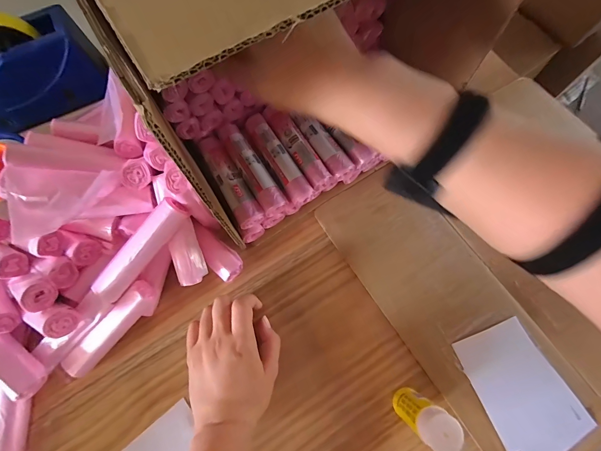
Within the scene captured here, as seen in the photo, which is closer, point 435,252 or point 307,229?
point 435,252

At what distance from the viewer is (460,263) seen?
35.5 cm

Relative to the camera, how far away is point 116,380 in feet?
1.16

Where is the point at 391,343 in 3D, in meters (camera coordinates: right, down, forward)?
(0.101, 0.131, 0.355)

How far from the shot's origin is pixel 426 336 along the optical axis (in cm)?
34.9

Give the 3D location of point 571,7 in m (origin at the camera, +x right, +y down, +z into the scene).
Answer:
(0.650, -0.522, 0.764)

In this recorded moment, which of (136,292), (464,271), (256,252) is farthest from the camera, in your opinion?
(256,252)

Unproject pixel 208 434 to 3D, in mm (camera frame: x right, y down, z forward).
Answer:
(-84, 192, 293)

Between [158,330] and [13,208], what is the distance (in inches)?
7.37

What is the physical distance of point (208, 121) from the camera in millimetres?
364

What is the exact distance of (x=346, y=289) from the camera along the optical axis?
0.37m

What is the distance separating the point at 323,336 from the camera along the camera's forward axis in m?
0.36

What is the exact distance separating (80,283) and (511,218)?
390 mm

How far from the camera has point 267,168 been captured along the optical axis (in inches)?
14.67

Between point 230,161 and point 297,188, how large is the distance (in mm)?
87

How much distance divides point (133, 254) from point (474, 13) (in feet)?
1.28

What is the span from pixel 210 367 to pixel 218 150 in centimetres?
23.6

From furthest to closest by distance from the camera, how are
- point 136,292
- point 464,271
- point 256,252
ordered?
1. point 256,252
2. point 464,271
3. point 136,292

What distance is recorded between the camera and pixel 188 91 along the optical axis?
32.2 cm

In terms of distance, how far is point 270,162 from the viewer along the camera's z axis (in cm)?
36.9

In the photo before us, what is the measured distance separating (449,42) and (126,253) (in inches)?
15.17

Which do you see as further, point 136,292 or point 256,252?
point 256,252
